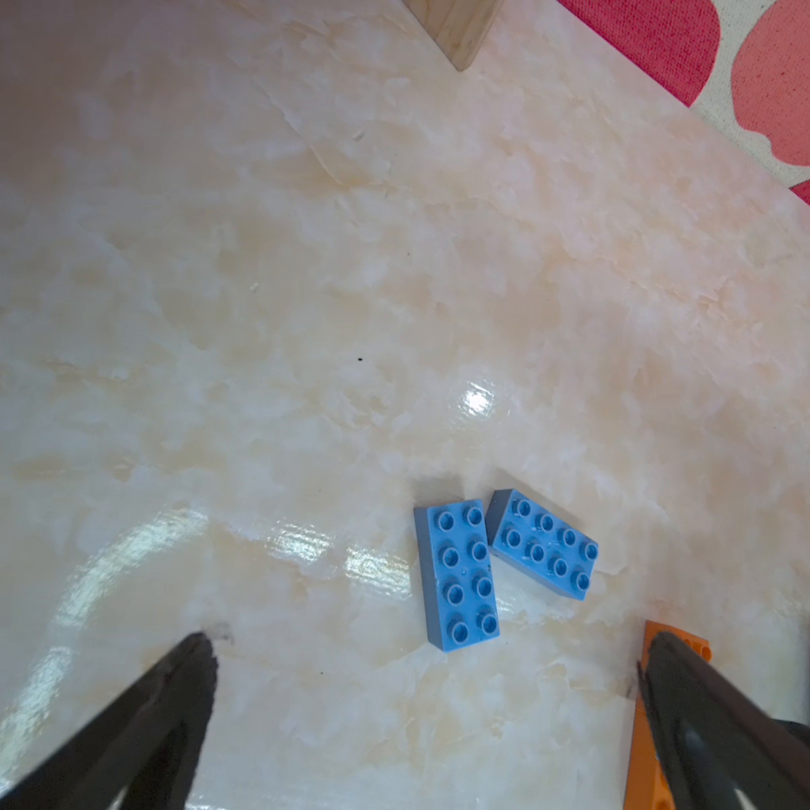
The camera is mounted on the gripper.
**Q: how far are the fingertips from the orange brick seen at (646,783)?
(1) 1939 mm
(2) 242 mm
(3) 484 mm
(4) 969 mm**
(2)

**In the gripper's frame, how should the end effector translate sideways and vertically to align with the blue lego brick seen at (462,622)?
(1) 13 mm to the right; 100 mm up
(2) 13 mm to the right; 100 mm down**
(2)

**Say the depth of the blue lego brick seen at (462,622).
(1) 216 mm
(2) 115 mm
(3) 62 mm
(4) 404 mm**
(1)

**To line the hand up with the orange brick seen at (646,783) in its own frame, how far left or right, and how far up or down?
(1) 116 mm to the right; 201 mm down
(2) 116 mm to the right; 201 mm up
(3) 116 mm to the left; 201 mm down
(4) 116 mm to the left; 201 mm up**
(1)

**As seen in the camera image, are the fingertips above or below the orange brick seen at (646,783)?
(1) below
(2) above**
(2)

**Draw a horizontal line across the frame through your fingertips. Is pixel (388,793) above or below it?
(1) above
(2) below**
(2)

